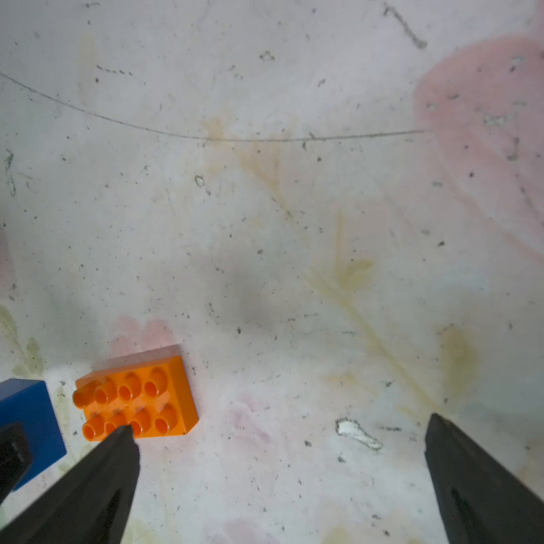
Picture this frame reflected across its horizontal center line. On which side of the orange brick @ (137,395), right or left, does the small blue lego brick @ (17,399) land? left
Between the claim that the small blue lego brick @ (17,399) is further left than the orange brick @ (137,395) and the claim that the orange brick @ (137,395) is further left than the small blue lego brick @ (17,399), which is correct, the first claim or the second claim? the first claim
